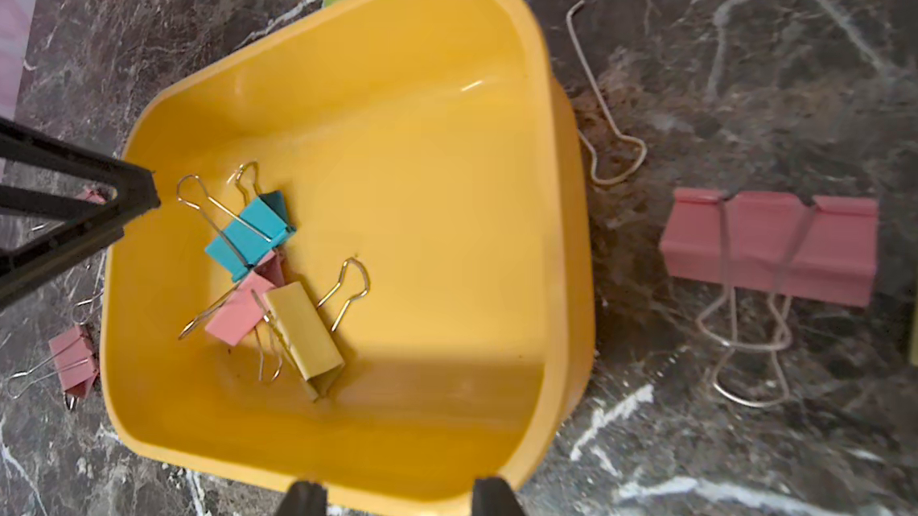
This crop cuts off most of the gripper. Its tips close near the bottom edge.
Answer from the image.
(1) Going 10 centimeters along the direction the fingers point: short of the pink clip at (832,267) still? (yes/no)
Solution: No
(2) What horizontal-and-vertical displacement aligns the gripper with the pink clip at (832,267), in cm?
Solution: Right: 11.6 centimeters; up: 1.0 centimeters
